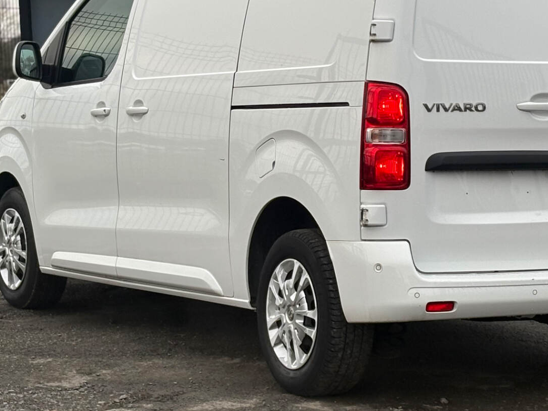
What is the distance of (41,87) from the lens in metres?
7.94

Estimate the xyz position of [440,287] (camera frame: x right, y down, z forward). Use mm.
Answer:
(658, 323, 5246)

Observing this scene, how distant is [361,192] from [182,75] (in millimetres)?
1616

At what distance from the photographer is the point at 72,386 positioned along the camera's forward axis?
6.27 m

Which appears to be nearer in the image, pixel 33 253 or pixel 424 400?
pixel 424 400

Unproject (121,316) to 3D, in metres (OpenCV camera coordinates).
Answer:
(-0.93, 0.67, 8.27)

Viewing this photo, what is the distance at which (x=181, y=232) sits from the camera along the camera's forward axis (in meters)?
6.59

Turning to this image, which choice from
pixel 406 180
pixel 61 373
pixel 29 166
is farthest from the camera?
pixel 29 166

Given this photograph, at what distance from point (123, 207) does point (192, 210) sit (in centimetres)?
72

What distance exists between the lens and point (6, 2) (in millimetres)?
10772

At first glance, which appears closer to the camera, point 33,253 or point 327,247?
point 327,247

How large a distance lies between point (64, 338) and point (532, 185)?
10.3 feet

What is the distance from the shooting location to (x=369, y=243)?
17.3ft

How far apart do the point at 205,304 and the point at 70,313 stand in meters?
0.86

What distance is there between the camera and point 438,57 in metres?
5.29

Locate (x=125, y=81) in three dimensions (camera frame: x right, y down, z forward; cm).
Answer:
(-78, -65, 704)

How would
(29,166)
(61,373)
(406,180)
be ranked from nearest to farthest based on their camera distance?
(406,180) < (61,373) < (29,166)

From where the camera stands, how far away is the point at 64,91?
766 cm

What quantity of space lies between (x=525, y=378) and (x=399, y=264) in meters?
1.35

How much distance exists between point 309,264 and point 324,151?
19.4 inches

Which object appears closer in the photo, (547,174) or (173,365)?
(547,174)

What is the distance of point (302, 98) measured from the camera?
18.5 ft

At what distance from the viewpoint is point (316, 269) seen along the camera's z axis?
18.3ft
